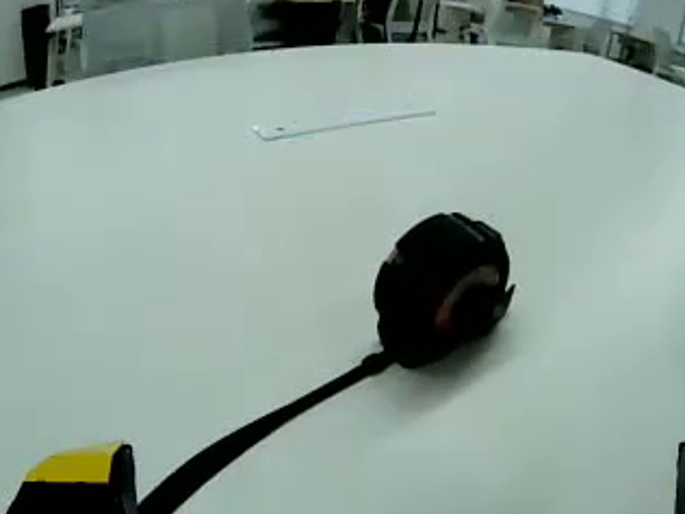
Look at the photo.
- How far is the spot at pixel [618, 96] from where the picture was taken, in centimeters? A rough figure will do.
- 96 centimeters.
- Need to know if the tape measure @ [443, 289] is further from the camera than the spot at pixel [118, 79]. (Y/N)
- N
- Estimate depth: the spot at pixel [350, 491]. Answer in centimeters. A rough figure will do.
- Roughly 22 centimeters.
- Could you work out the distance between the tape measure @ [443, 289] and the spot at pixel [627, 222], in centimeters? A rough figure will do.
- Best guess: 33 centimeters.
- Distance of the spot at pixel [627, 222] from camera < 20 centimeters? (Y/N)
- N
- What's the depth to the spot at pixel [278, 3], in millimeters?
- 3331 millimeters or so.
